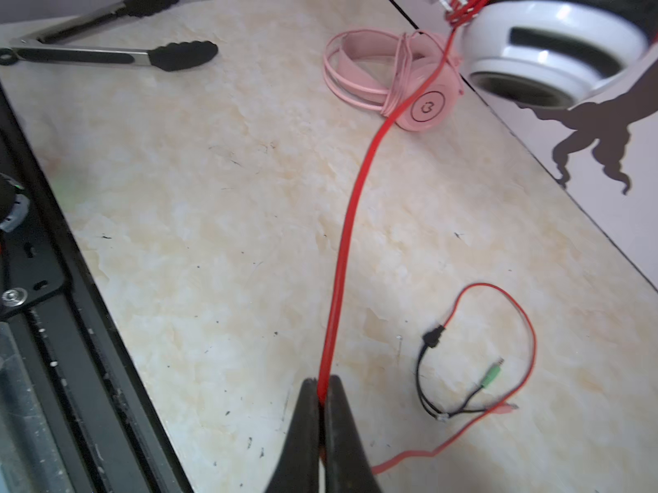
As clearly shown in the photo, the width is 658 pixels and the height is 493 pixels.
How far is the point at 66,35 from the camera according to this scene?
13.11 inches

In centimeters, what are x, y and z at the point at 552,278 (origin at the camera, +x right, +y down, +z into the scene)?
(34.9, 4.6, 44.6)

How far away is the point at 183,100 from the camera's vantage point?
362 mm

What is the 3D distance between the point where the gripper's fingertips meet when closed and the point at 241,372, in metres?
0.21

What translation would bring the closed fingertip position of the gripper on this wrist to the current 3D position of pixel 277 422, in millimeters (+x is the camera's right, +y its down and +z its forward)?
(-45, 110, 172)

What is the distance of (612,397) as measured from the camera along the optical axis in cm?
39.7

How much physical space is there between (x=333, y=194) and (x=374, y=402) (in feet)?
0.79

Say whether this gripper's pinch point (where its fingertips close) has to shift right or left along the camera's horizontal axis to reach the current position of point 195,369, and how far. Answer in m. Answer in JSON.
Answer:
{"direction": "left", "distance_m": 0.123}

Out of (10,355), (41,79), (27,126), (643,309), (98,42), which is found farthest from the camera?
(643,309)

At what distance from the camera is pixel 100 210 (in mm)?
285

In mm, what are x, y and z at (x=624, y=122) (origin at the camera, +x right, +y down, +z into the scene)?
(504, -199, 479)

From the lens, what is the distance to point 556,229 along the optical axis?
0.49 meters

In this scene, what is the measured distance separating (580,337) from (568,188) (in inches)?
11.91

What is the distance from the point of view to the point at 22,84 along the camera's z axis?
1.003 feet

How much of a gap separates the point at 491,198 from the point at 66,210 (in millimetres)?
581

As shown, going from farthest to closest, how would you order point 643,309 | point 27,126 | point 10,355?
point 643,309 → point 27,126 → point 10,355

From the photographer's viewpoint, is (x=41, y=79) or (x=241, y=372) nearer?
(x=241, y=372)

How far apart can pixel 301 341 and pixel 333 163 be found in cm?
23.4

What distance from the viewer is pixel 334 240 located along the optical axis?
356mm

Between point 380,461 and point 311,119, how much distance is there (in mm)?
412

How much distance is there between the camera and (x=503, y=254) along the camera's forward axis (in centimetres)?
43.4

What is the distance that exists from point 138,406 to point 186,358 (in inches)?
1.91

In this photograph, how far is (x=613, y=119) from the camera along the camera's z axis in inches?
19.14

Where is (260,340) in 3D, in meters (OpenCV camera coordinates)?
(-0.072, 0.091, 0.289)

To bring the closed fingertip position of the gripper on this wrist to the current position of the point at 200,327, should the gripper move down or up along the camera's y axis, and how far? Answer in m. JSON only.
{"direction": "down", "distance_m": 0.029}

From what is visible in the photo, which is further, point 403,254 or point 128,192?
point 403,254

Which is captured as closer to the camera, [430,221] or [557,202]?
[430,221]
